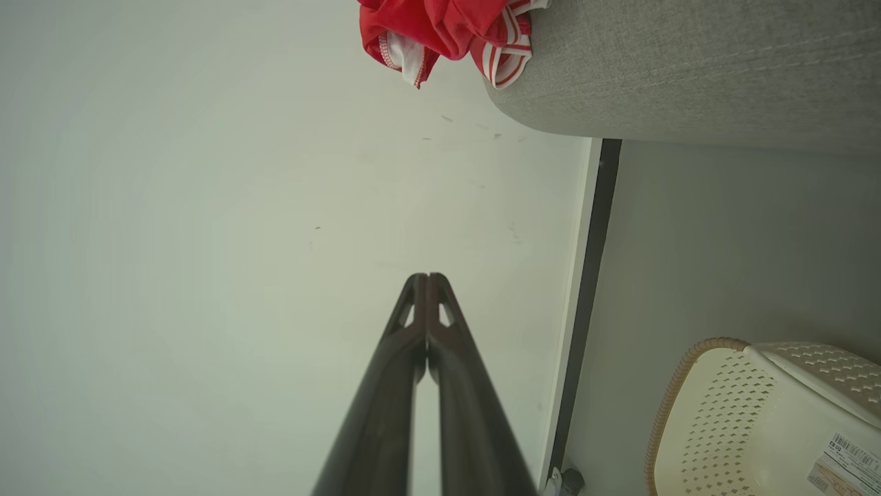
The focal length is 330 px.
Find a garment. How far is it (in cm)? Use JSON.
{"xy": [414, 29], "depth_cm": 24.0}
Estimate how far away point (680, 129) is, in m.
0.219
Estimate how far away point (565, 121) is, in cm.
32.5
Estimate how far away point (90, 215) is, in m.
0.546
